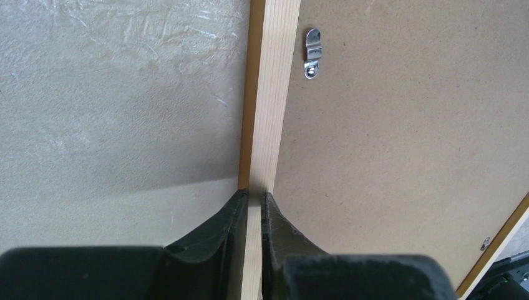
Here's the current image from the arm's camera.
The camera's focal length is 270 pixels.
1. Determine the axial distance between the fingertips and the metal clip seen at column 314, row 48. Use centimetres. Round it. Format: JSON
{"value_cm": 4}
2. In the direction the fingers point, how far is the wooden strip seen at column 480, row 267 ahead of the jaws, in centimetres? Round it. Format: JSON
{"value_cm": 4}
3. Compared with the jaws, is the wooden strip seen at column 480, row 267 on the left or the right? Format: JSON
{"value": "right"}
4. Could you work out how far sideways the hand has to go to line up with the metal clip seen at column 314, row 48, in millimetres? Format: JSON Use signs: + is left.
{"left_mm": -30}
